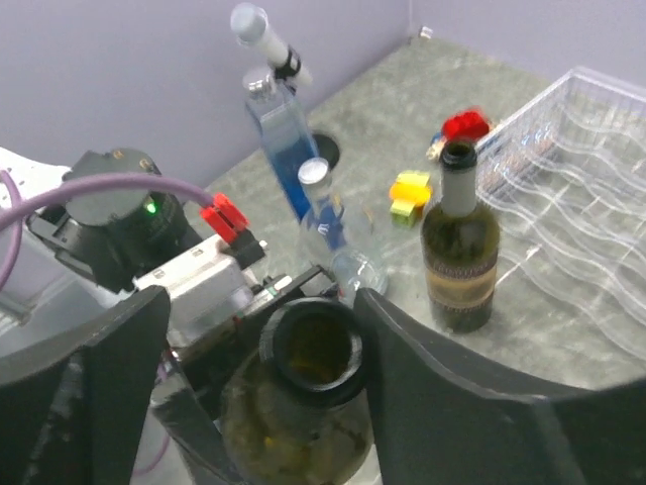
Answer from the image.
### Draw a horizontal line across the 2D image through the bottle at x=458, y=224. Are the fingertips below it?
Yes

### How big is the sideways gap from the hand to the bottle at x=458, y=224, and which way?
Right 17.4 cm

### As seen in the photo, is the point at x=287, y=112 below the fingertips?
No

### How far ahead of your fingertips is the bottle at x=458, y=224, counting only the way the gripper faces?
18.9 cm

